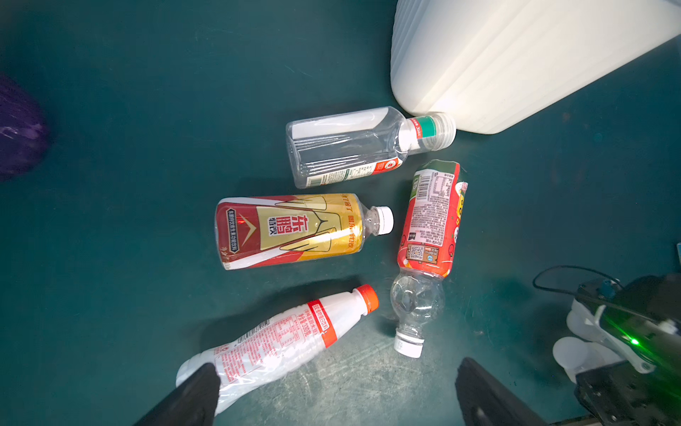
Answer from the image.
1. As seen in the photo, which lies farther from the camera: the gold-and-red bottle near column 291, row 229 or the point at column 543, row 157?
Farther: the point at column 543, row 157
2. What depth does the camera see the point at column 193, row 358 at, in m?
The depth is 0.226 meters.
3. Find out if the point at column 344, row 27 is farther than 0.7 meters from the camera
no
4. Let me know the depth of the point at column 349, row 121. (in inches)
Around 10.2 inches.
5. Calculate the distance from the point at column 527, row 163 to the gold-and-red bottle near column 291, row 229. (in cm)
37.6 centimeters or so.
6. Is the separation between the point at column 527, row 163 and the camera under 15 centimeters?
no
